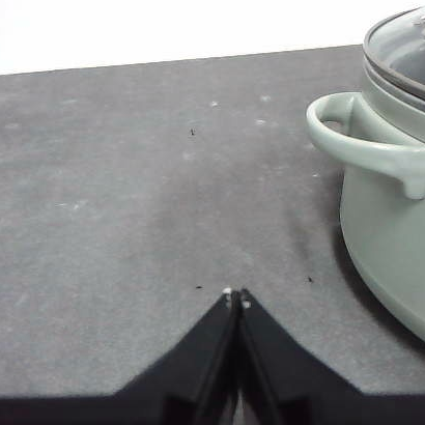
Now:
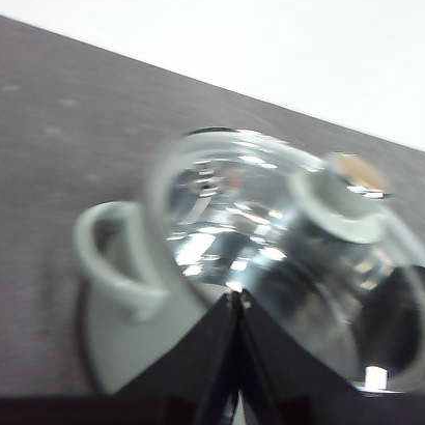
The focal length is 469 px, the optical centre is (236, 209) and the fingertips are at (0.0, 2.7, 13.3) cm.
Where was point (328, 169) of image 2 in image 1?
out of view
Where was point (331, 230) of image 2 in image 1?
out of view
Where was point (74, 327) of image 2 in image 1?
[339, 271]
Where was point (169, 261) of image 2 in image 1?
[418, 104]
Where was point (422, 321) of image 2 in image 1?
out of view
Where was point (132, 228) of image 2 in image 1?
[359, 108]
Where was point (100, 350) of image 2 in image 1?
[374, 271]
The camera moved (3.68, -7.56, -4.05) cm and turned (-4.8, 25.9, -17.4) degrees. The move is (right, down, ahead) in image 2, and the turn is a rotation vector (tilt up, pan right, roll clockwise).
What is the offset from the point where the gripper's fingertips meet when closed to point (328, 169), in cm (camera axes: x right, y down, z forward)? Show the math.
In image 1: out of view, so can't triangulate
Estimated depth ≈ 30.0 cm
Right of the camera = (x - centre x) · depth / focal length = (328 - 236) · 30.0 / 469 = 5.9 cm
Down from the camera = (y - centre y) · depth / focal length = (169 - 209) · 30.0 / 469 = -2.6 cm
From the fingertips = (right, down, depth) - fingertips = (5.9, -2.6, 30.0) - (0.0, 2.7, 13.3) = (5.9, -5.3, 16.7) cm
Would closing now pinch that exact spot? no
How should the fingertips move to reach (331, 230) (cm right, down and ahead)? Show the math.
In image 1: out of view, so can't triangulate
Estimated depth ≈ 28.5 cm
Right of the camera = (x - centre x) · depth / focal length = (331 - 236) · 28.5 / 469 = 5.8 cm
Down from the camera = (y - centre y) · depth / focal length = (230 - 209) · 28.5 / 469 = 1.3 cm
From the fingertips = (right, down, depth) - fingertips = (5.8, 1.3, 28.5) - (0.0, 2.7, 13.3) = (5.8, -1.4, 15.2) cm
Would closing now pinch that exact spot? no
